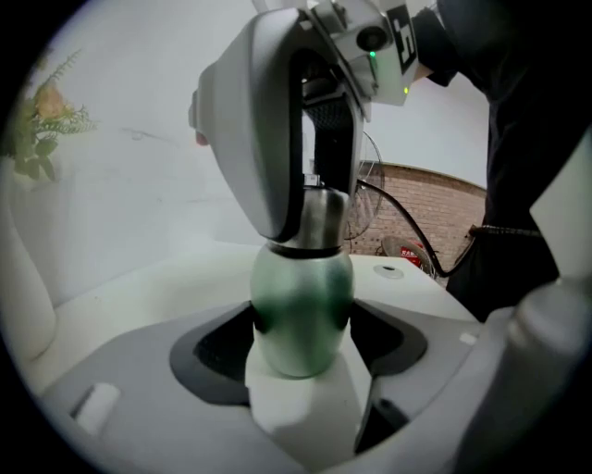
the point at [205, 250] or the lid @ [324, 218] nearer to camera the lid @ [324, 218]
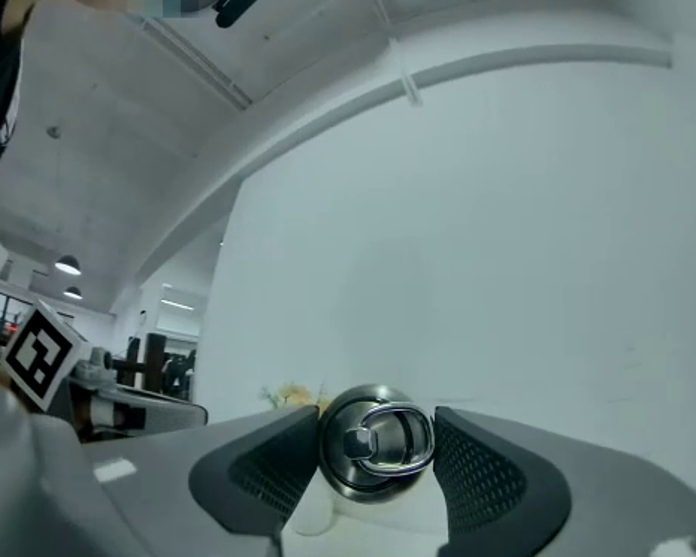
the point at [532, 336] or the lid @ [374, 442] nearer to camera the lid @ [374, 442]
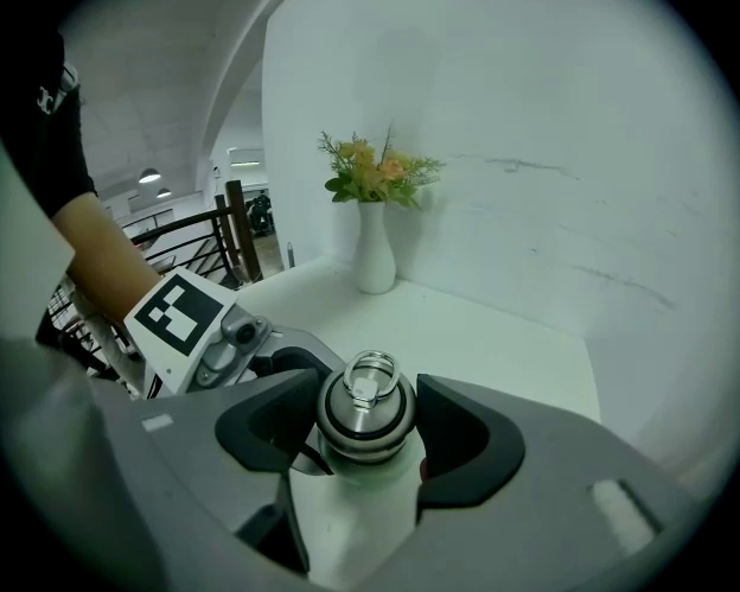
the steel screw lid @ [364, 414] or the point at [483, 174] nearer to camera the steel screw lid @ [364, 414]
